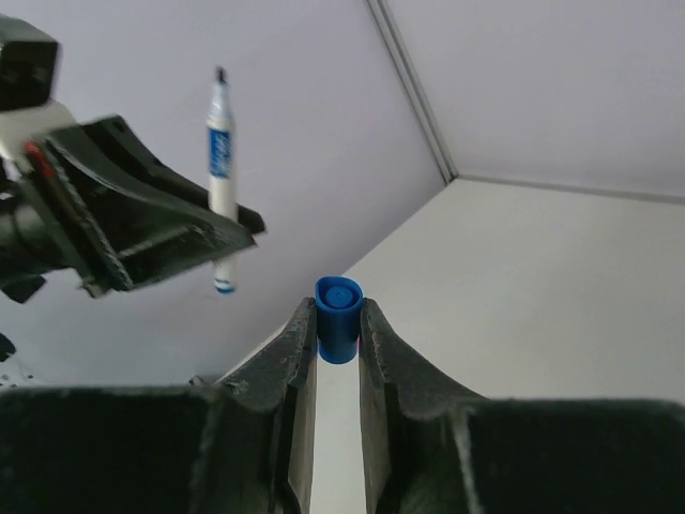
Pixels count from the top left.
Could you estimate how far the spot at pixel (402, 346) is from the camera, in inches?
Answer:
4.0 in
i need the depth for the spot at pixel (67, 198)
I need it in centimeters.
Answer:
23.4 cm
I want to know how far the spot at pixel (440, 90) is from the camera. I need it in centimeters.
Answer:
86.6 cm
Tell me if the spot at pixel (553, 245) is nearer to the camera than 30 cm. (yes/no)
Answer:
no
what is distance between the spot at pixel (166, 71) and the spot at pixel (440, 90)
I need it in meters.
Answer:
0.527 m
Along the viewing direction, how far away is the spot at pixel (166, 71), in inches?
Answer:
27.4 in
